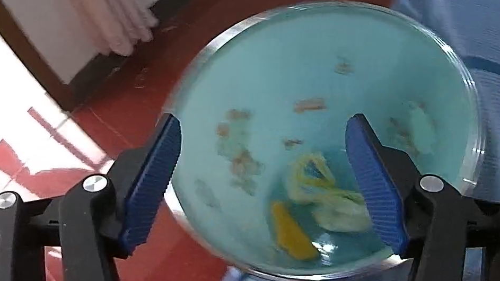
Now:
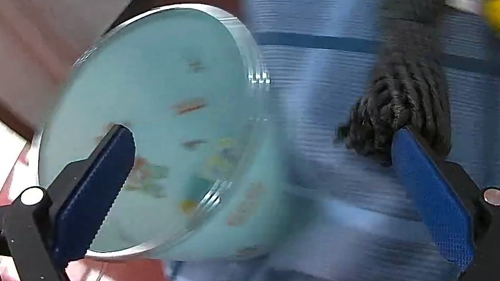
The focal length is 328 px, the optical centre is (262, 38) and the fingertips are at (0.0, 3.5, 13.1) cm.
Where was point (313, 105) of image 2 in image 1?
out of view
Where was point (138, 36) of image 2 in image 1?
[298, 24]
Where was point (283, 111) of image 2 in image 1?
out of view
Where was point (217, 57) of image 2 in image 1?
[376, 64]
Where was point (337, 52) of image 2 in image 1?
out of view
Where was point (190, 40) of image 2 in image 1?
[354, 41]
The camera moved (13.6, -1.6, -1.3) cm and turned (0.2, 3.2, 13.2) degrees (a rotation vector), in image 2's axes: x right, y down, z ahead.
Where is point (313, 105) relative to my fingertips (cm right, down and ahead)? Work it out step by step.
In image 1: out of view, so can't triangulate
Depth by eye: about 17.1 cm
Right of the camera = (x - centre x) * depth / focal length = (313 - 262) * 17.1 / 328 = 2.7 cm
Down from the camera = (y - centre y) * depth / focal length = (105 - 38) * 17.1 / 328 = 3.5 cm
Offset = (right, down, depth) - fingertips = (2.7, 3.5, 17.1) - (0.0, 3.5, 13.1) = (2.7, 0.0, 4.0) cm
If I closed now, would that point be between the fingertips? no
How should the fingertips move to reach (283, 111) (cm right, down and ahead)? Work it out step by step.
In image 1: out of view, so can't triangulate
Depth by eye: about 18.0 cm
Right of the camera = (x - centre x) * depth / focal length = (283 - 262) * 18.0 / 328 = 1.2 cm
Down from the camera = (y - centre y) * depth / focal length = (111 - 38) * 18.0 / 328 = 4.0 cm
Offset = (right, down, depth) - fingertips = (1.2, 4.0, 18.0) - (0.0, 3.5, 13.1) = (1.2, 0.5, 4.9) cm
If I closed now, would that point be between the fingertips? no
